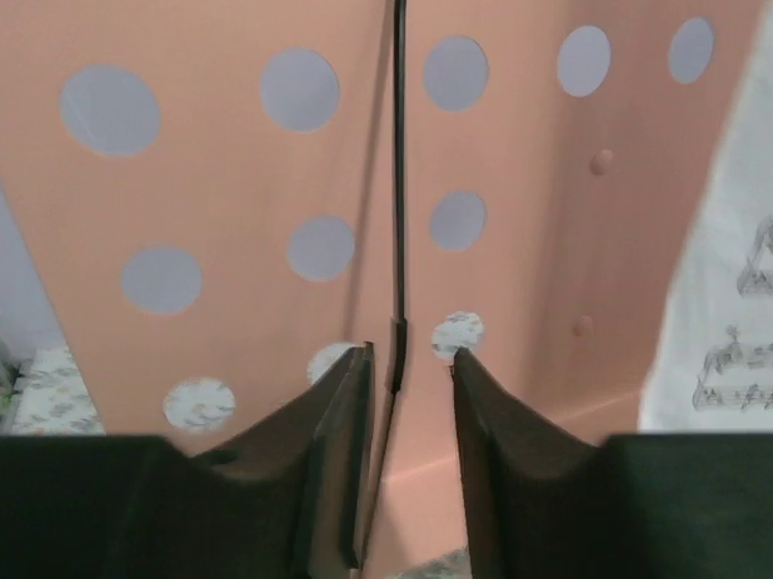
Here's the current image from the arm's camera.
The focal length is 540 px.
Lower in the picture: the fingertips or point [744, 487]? Point [744, 487] is lower in the picture.
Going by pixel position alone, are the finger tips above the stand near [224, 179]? No.
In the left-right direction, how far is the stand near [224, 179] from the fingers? I'd say 4.7 centimeters to the left.
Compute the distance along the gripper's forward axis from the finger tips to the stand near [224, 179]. Estimated 2.5 centimeters.
